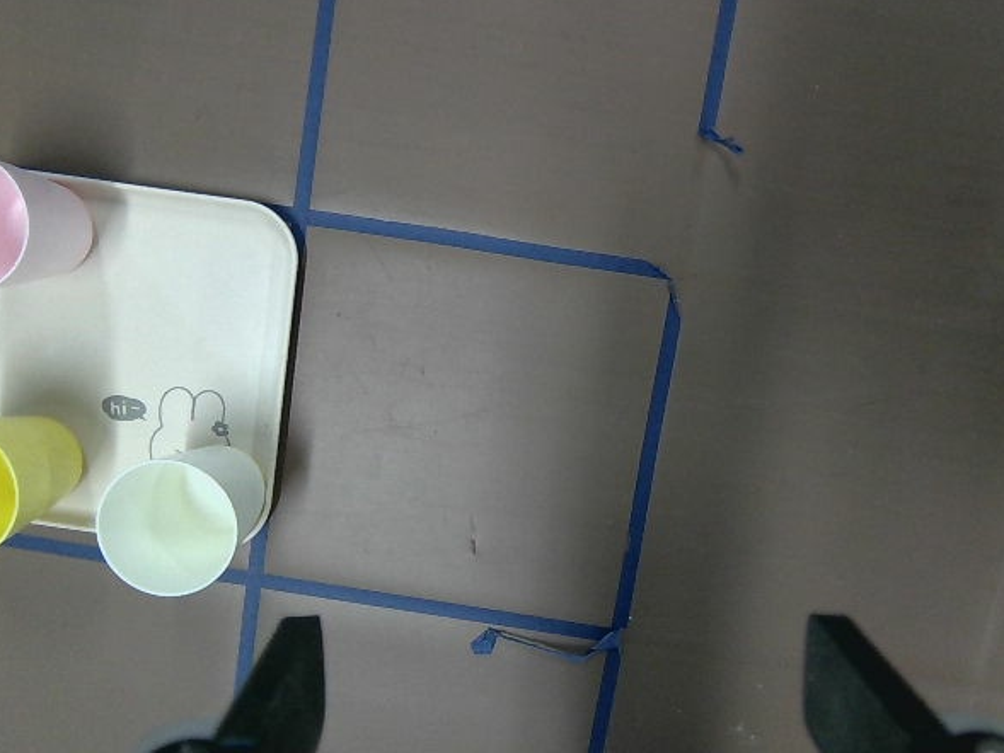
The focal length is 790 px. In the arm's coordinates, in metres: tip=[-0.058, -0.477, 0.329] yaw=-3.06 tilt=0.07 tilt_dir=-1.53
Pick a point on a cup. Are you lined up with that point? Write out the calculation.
Cup: pixel (19, 462)
Spot straight below the gripper: (533, 412)
Offset right in the image: about -0.285 m
Offset up in the image: about -0.013 m
Image right, in the arm's axes = (cos(yaw), sin(yaw)) = (cos(-3.06), sin(-3.06)) = (-0.997, -0.082)
Image up, in the arm's axes = (-sin(yaw), cos(yaw)) = (0.082, -0.997)
Move = offset right * image right + offset up * image up = -0.285 * (-0.997, -0.082) + (-0.013) * (0.082, -0.997) = (0.283, 0.036) m
Goal = tip + move = (-0.058, -0.477) + (0.283, 0.036) = (0.225, -0.441) m
Length of the move = sqrt(0.283^2 + 0.036^2) = 0.285 m
Lined up (within 0.02 m)? 0.285 >= 0.02, so no
